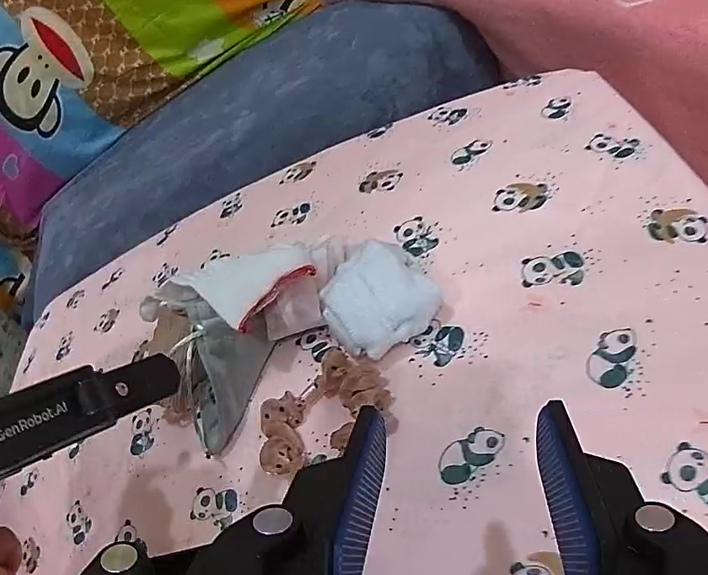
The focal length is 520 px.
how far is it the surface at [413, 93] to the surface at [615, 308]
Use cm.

approx. 50.0 centimeters

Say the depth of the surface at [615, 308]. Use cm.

approx. 22.9 centimeters

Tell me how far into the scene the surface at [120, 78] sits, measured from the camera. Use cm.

approx. 80.0 centimeters

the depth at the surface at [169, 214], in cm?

approx. 59.1 centimeters

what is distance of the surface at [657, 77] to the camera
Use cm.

approx. 35.5 centimeters

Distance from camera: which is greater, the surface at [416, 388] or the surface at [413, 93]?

the surface at [413, 93]

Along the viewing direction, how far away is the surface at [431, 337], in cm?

approx. 27.1 centimeters

